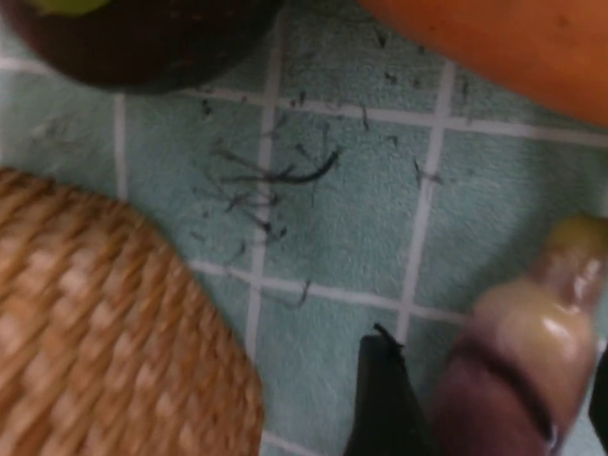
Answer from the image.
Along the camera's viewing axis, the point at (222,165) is 6.1 inches out.
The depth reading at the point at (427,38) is 3.8 inches.
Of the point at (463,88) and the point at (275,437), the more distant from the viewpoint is the point at (275,437).
